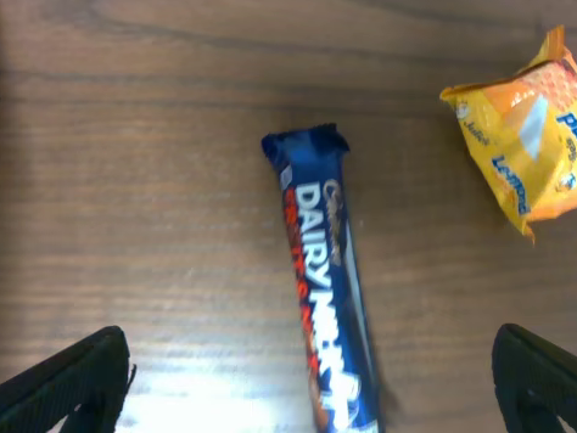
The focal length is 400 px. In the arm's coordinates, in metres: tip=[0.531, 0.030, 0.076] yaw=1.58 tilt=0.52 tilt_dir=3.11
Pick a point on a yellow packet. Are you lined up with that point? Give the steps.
Yellow packet: pixel (536, 130)
Spot straight below the gripper: (301, 315)
Error right in the picture ≈ 0.095 m
Error up in the picture ≈ 0.073 m
Picture right, in the arm's axes = (cos(yaw), sin(yaw)) = (cos(1.58), sin(1.58)) = (-0.009, 1.000)
Picture up, in the arm's axes = (-sin(yaw), cos(yaw)) = (-1.000, -0.009)
Move = error right · picture right + error up · picture up = 0.095 · (-0.009, 1.000) + 0.073 · (-1.000, -0.009) = (-0.074, 0.094) m
Target = tip + move = (0.531, 0.030) + (-0.074, 0.094) = (0.457, 0.124) m
Distance to move = √((-0.074)² + 0.094²) = 0.120 m
Lined up (within 0.02 m)? 0.120 ≥ 0.02, so no
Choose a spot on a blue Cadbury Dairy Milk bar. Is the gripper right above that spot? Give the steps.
Blue Cadbury Dairy Milk bar: pixel (303, 152)
Spot straight below the gripper: (301, 315)
Error right in the picture ≈ 0.002 m
Error up in the picture ≈ 0.065 m
Picture right, in the arm's axes = (cos(yaw), sin(yaw)) = (cos(1.58), sin(1.58)) = (-0.009, 1.000)
Picture up, in the arm's axes = (-sin(yaw), cos(yaw)) = (-1.000, -0.009)
Move = error right · picture right + error up · picture up = 0.002 · (-0.009, 1.000) + 0.065 · (-1.000, -0.009) = (-0.065, 0.001) m
Target = tip + move = (0.531, 0.030) + (-0.065, 0.001) = (0.466, 0.031) m
Distance to move = √((-0.065)² + 0.001²) = 0.065 m
Lined up (within 0.02 m)? 0.065 ≥ 0.02, so no
